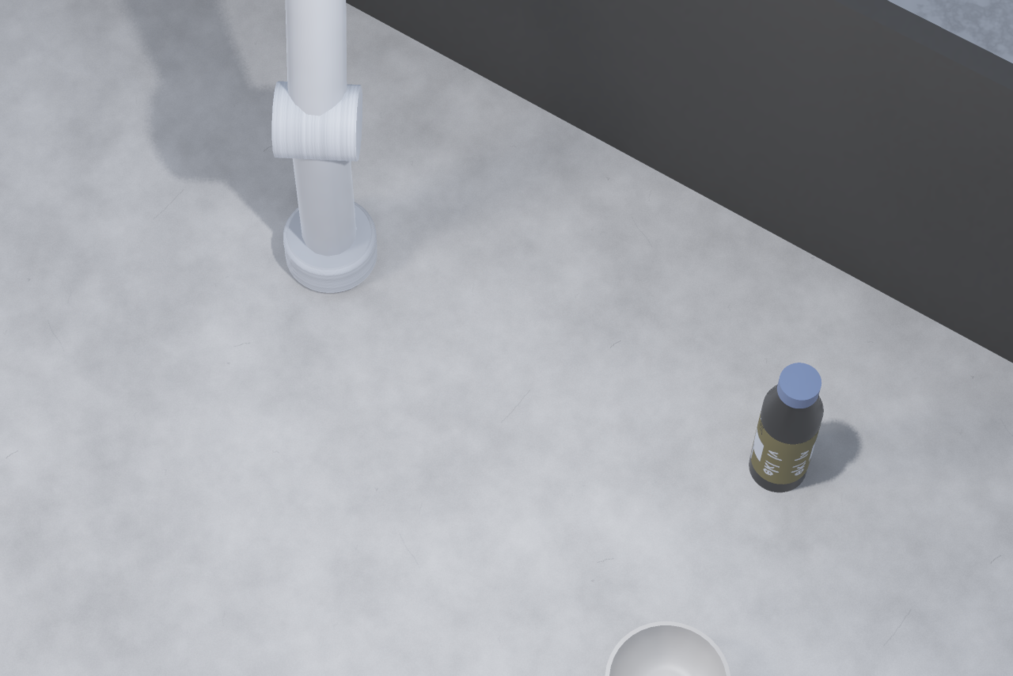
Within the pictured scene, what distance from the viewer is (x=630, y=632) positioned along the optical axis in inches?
65.19

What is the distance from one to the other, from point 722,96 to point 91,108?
52.9 cm

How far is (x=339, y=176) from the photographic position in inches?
67.21

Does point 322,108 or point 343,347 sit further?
point 343,347

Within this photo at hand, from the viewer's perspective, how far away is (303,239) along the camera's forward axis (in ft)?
5.918

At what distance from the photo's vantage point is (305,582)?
170.3cm

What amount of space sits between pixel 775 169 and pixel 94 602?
610mm

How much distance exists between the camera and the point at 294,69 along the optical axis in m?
1.629

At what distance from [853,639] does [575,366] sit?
0.300 metres

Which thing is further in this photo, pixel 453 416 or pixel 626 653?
pixel 453 416

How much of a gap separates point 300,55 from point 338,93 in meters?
0.042

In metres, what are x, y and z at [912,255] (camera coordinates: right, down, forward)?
(0.310, -0.063, 1.764)

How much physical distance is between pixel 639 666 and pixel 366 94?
545 mm

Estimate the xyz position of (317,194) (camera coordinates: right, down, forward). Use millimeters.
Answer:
(-140, -107, 1720)

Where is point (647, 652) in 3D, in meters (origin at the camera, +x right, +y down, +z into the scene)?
(0.102, 0.227, 1.670)

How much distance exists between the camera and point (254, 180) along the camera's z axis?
6.140 feet

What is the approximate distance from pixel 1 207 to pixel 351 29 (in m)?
0.328

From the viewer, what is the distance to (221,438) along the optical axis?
5.771 feet

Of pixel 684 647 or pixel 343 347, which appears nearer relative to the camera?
pixel 684 647

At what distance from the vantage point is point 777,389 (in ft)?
5.388

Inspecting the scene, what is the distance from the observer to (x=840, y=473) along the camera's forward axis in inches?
68.96
